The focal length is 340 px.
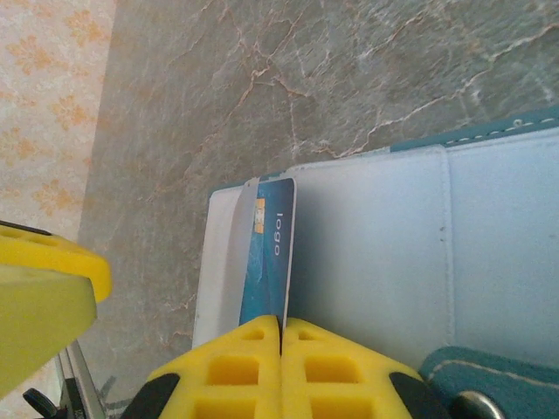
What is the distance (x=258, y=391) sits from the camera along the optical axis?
59mm

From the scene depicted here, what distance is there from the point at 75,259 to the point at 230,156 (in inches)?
3.11

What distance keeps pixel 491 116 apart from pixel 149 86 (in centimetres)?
29.3

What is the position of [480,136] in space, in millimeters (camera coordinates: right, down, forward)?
(44, -16, 75)

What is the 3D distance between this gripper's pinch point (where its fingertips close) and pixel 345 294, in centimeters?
2.0

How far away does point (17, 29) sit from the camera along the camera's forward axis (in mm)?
507

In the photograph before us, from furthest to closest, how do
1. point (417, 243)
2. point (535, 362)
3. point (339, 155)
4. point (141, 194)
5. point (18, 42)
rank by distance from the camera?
point (18, 42) > point (141, 194) > point (339, 155) > point (417, 243) > point (535, 362)

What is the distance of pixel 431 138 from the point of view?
85 millimetres

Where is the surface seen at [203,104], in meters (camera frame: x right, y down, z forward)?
(-0.047, -0.061, 0.202)

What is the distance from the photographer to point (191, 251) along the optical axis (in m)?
0.19

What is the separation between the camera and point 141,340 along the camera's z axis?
233mm

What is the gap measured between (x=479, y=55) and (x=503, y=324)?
2.35 inches

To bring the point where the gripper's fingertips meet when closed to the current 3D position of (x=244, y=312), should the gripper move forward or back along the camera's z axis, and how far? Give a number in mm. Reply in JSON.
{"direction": "forward", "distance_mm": 22}

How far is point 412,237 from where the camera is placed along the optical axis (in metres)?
0.08

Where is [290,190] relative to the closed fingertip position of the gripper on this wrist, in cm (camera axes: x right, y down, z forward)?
(0.2, -4.0, 0.1)

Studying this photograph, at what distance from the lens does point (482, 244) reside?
0.07 metres

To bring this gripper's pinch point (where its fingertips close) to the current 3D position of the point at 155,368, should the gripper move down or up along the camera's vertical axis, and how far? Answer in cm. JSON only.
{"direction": "down", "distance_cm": 6.4}

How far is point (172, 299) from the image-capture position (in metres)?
0.20

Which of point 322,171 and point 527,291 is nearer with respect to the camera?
point 527,291

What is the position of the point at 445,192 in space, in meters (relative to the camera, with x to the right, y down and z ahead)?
(0.038, -0.003, 0.079)

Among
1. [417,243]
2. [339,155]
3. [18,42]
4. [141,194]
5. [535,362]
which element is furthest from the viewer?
[18,42]

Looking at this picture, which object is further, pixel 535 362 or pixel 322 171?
pixel 322 171

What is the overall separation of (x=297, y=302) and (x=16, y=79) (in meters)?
0.61

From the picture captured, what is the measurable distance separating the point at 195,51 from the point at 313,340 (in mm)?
208

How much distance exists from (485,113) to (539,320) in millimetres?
44

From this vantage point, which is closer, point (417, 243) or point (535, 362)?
point (535, 362)

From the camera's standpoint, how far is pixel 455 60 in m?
0.08
